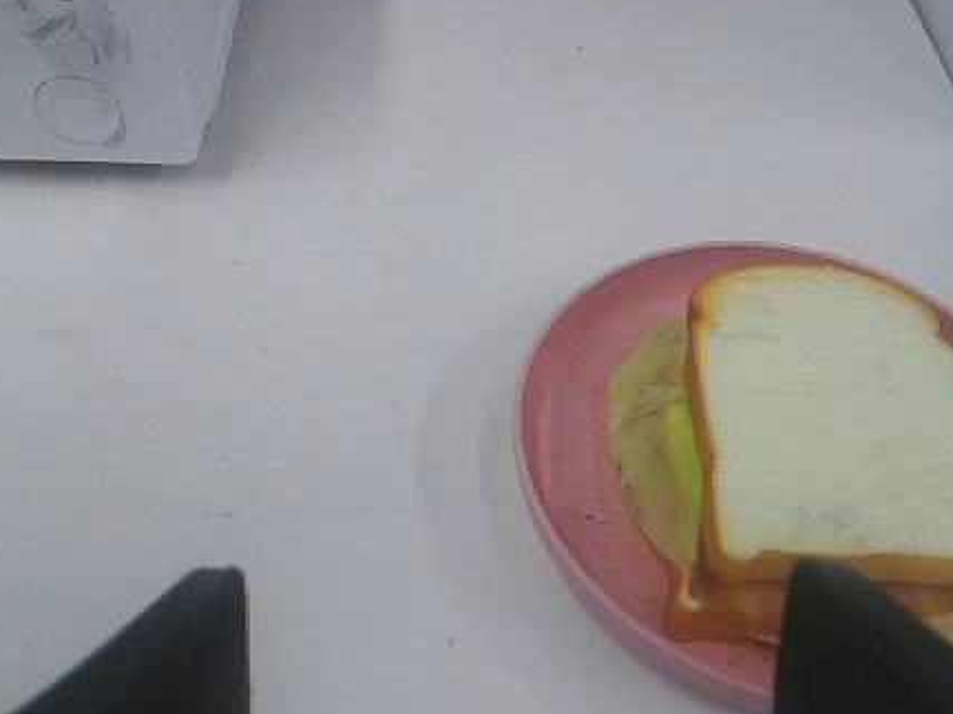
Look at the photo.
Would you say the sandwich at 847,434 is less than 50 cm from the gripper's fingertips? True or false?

true

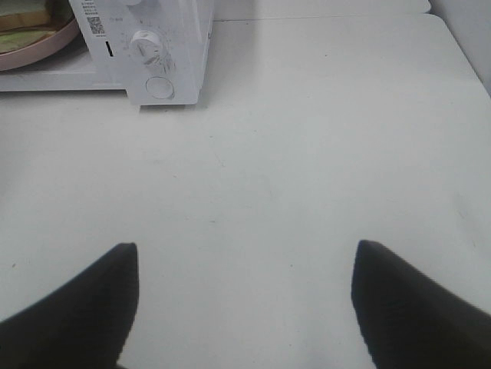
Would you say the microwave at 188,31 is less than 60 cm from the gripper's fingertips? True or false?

true

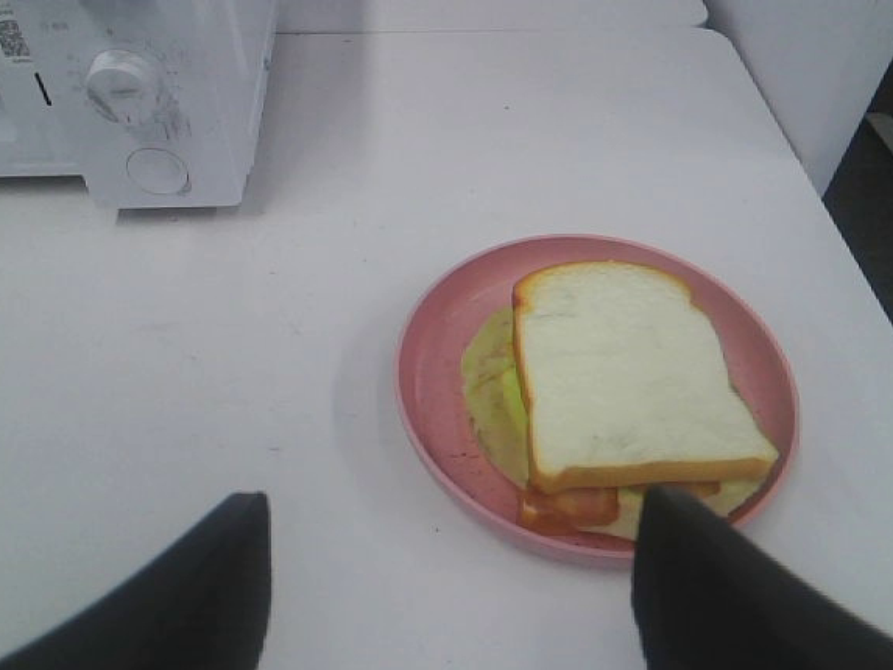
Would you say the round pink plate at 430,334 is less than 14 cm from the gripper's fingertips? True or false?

false

